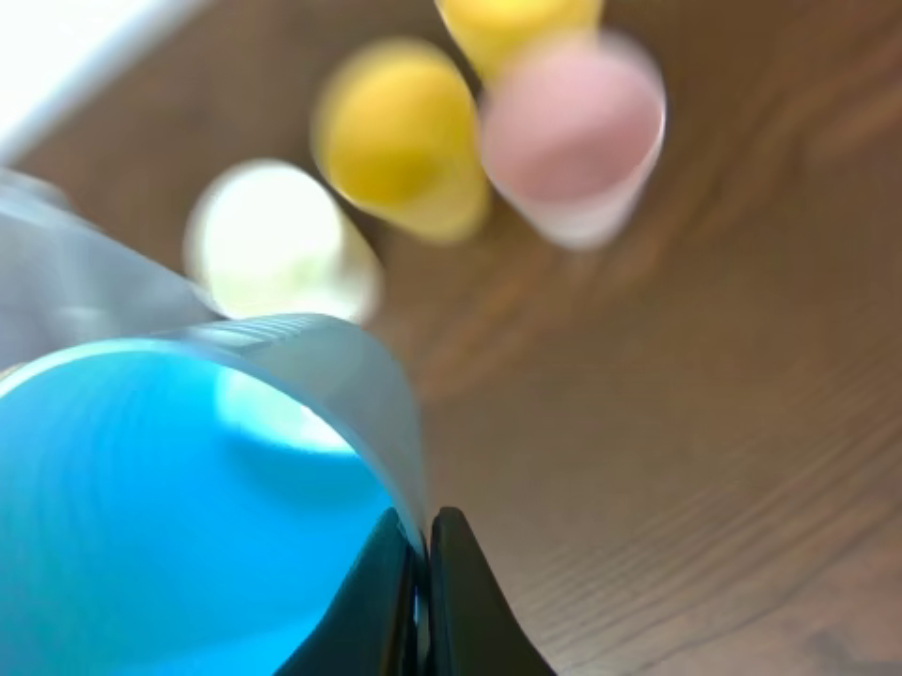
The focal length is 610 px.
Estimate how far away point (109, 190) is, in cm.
44.4
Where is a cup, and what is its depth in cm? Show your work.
Pixel: (577, 100)
Opposite edges: (513, 64), (640, 190)
Apparent size = √((640 - 513)² + (190 - 64)²) = 179 px
Physical size ≈ 8.0 cm
Distance from the camera = focal length × physical size / apparent size = 610 × 8.0 / 179 = 27.3 cm
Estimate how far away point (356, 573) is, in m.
0.075
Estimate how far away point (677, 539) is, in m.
0.296
